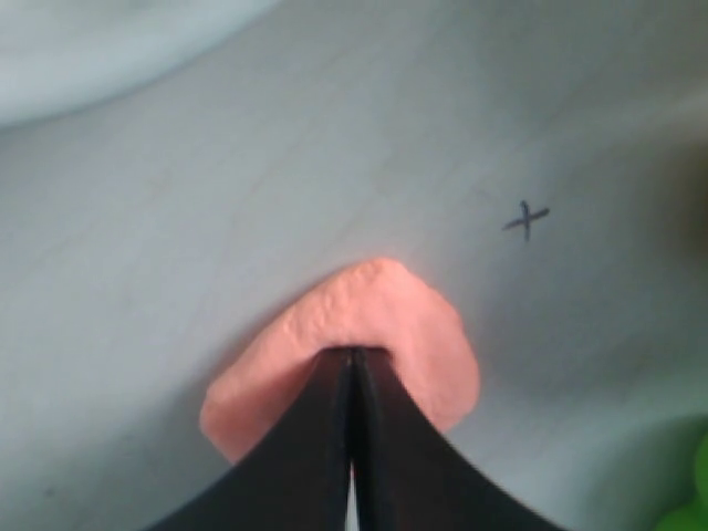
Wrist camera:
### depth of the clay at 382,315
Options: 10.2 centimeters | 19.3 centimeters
10.2 centimeters

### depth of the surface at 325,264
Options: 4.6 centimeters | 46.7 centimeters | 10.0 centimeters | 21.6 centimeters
10.0 centimeters

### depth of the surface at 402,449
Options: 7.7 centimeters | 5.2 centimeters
7.7 centimeters

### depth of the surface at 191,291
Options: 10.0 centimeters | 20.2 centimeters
10.0 centimeters

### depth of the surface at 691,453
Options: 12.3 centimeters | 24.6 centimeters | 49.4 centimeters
12.3 centimeters

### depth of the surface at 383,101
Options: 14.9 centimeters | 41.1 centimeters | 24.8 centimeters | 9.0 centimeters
9.0 centimeters

